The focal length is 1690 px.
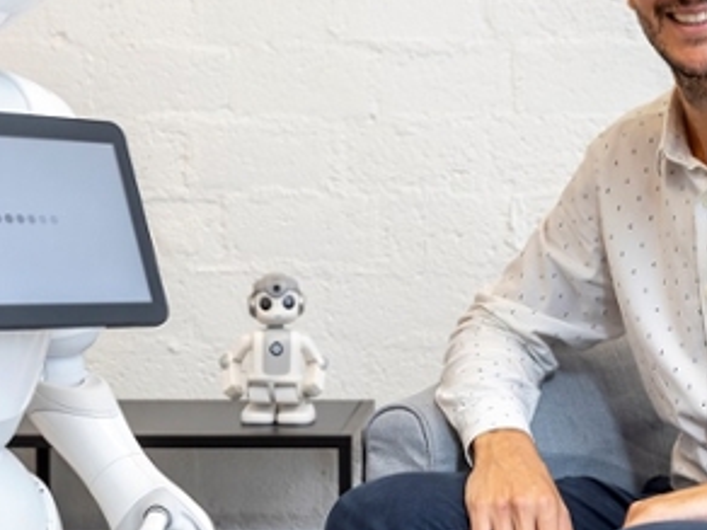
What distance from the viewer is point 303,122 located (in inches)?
112

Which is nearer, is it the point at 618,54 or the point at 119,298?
the point at 119,298

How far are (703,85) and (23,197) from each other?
897 mm

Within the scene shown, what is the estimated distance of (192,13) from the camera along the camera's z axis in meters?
2.84

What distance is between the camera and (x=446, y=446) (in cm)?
216

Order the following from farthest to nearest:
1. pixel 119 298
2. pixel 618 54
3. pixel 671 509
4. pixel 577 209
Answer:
pixel 618 54
pixel 577 209
pixel 671 509
pixel 119 298

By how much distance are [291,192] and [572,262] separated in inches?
29.3

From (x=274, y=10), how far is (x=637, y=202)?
90 centimetres

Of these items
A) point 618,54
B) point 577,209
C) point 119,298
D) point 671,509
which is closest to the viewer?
point 119,298

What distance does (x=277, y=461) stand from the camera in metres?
2.91

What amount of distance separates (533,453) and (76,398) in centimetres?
62

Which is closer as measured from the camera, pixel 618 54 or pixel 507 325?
pixel 507 325

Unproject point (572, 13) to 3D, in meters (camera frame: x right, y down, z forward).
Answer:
(0.37, -0.42, 2.80)

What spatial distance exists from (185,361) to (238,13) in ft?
1.97

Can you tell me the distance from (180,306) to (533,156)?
654 mm

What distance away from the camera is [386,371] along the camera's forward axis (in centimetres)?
289

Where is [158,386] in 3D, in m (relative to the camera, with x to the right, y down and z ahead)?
(-0.33, 0.21, 2.92)

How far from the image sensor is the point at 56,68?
2864 mm

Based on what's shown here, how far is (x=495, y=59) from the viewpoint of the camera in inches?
111

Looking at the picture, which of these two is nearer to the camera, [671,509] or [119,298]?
[119,298]

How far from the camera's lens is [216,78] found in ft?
9.34

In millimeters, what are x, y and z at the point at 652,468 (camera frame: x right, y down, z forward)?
(413, 281, 2325)

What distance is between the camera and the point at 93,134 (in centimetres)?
157
